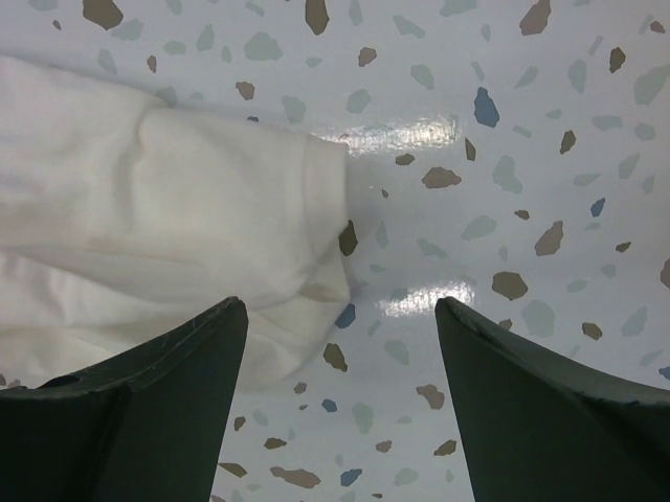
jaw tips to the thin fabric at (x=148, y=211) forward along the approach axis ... 7.7 centimeters
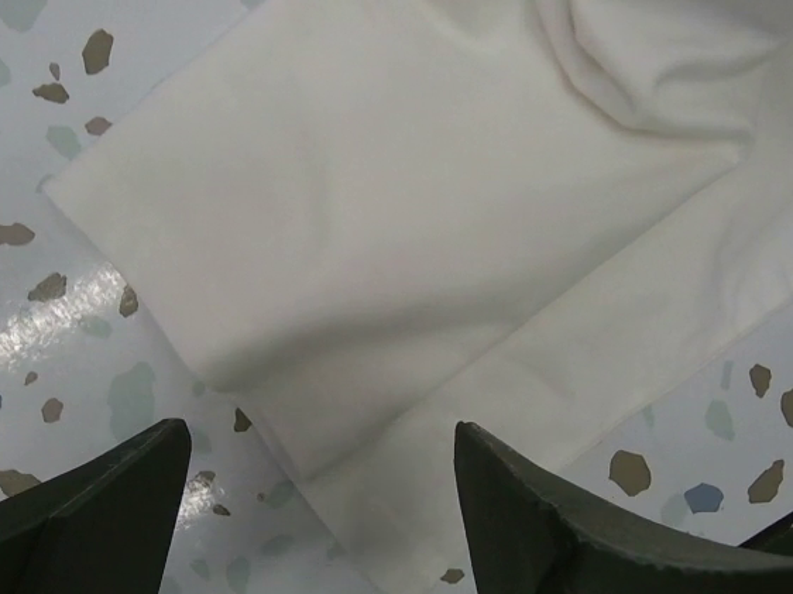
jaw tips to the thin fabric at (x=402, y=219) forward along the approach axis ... 7.0 centimeters
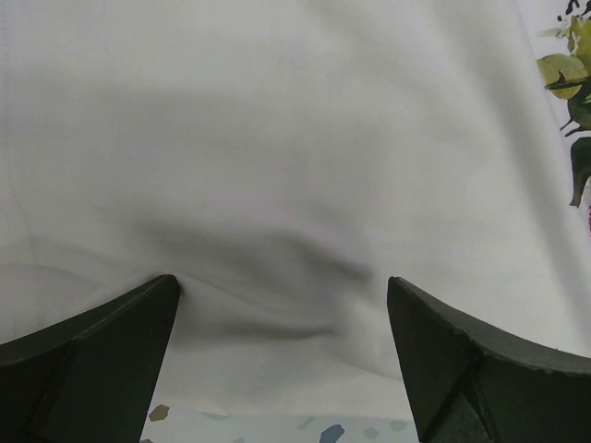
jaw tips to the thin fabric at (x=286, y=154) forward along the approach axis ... 4.2 centimeters
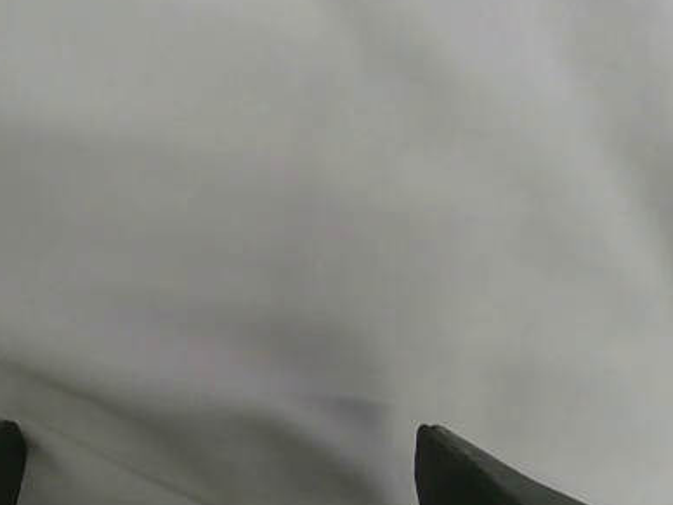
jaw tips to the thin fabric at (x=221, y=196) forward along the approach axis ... 4.0 centimeters
